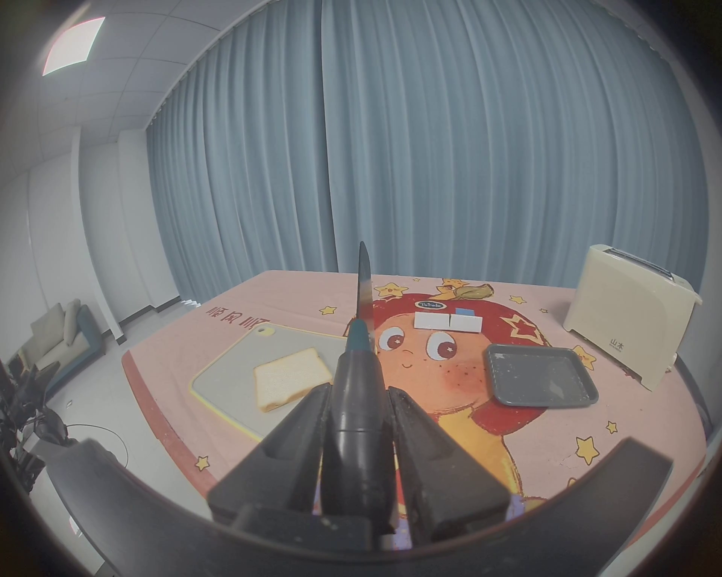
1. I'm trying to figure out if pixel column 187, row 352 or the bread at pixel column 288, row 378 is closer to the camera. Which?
The bread at pixel column 288, row 378
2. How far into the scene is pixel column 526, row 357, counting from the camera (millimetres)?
218 millimetres
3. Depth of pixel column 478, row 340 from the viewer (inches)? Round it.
11 inches
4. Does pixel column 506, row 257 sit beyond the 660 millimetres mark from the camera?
Yes
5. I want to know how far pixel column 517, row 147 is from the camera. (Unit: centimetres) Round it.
62 centimetres
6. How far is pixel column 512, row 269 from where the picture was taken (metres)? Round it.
0.86 metres
